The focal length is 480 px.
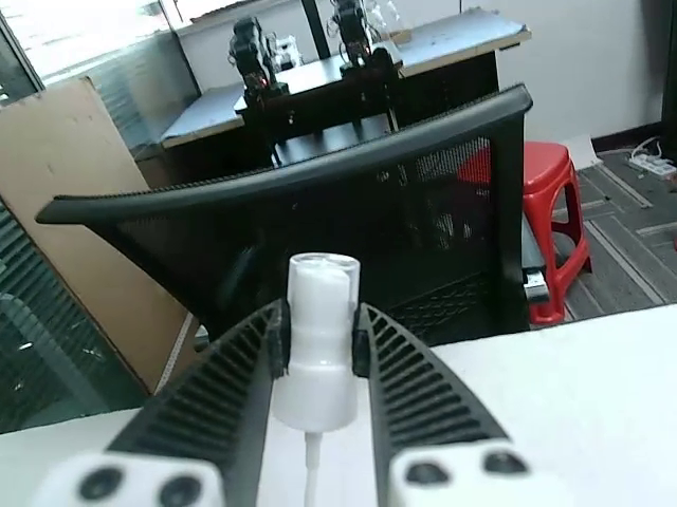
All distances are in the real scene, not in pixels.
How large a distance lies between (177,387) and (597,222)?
6.377ft

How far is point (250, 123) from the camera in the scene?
1.153m

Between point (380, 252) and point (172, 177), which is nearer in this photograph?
point (380, 252)

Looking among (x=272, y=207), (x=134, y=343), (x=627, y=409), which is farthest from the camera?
(x=134, y=343)

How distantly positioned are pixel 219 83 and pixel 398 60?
126.0 cm

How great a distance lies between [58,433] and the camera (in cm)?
51.0

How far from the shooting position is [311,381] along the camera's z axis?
0.448ft

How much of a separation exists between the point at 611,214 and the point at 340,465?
5.768ft

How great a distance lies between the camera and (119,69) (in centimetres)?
154.3

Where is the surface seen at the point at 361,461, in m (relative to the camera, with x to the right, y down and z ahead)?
(0.012, 0.163, 0.376)

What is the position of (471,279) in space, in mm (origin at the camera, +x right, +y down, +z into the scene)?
(171, 35, 655)

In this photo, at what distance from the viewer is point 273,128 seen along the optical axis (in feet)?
3.898

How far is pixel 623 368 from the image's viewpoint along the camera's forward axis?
0.375 metres

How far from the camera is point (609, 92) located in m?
2.088

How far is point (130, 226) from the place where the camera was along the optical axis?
490 millimetres

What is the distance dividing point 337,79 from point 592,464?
3.115 feet

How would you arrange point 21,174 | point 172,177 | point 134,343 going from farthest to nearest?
point 172,177
point 134,343
point 21,174

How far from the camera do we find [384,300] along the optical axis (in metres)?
0.652

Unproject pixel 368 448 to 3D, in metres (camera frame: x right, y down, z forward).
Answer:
(0.018, 0.157, 0.384)

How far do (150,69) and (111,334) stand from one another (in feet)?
3.359

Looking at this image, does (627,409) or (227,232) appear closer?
(627,409)

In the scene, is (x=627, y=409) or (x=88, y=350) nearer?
(x=627, y=409)

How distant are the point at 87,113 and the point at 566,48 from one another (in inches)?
71.73
